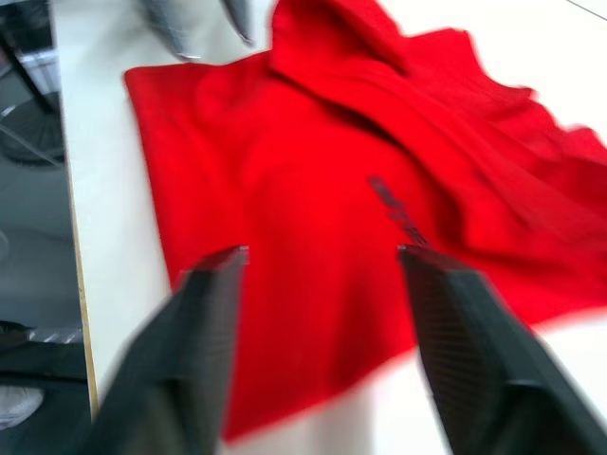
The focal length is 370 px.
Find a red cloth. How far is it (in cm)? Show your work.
Position in the image: (348, 142)
Endpoints: (164, 252), (549, 114)
Size in pixels = √((549 − 164)² + (252 − 114)²) = 409 px
Physical size ≈ 18.7 cm
Distance = focal length × physical size ÷ size in pixels = 370 × 18.7 ÷ 409 = 16.9 cm
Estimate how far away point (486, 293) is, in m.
0.068
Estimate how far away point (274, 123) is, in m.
0.174
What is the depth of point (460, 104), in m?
0.181
